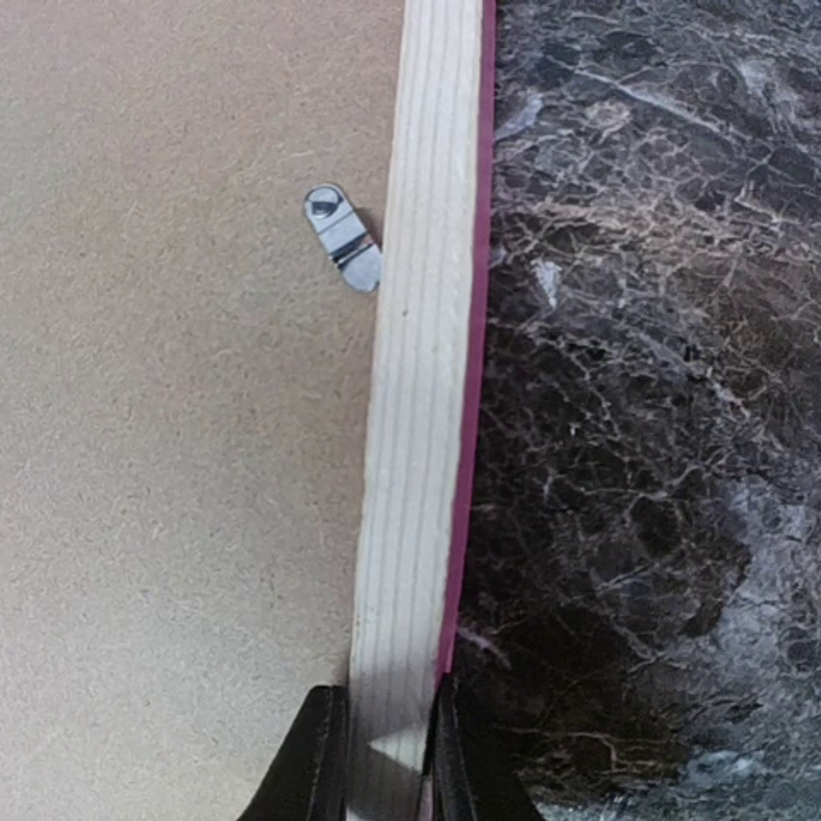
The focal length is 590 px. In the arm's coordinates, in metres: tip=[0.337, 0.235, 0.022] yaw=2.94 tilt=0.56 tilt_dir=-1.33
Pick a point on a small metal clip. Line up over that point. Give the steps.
Small metal clip: pixel (337, 223)
Going straight down, the gripper lands at: (400, 694)
Offset right in the picture ≈ -0.011 m
Offset up in the picture ≈ 0.088 m
Picture right, in the arm's axes = (cos(yaw), sin(yaw)) = (cos(2.94), sin(2.94)) = (-0.980, 0.200)
Picture up, in the arm's axes = (-sin(yaw), cos(yaw)) = (-0.200, -0.980)
Move = offset right × picture right + offset up × picture up = -0.011 × (-0.980, 0.200) + 0.088 × (-0.200, -0.980) = (-0.007, -0.088) m
Goal = tip + move = (0.337, 0.235) + (-0.007, -0.088) = (0.330, 0.147) m
Distance to move = √((-0.007)² + (-0.088)²) = 0.088 m
Already lined up (within 0.02 m)? 0.088 ≥ 0.02, so no
